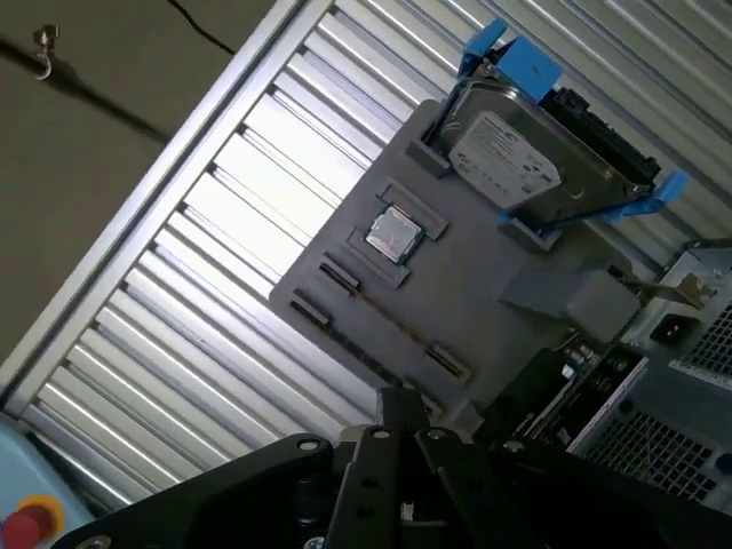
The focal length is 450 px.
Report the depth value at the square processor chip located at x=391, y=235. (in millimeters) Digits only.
342

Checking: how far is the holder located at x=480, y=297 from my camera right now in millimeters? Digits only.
356

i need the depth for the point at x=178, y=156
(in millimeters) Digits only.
353

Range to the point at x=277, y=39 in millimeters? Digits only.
357

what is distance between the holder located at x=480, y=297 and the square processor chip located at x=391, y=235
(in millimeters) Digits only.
87

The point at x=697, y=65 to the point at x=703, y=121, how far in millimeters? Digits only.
44

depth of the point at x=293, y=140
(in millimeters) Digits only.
357

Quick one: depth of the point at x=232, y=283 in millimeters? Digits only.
363

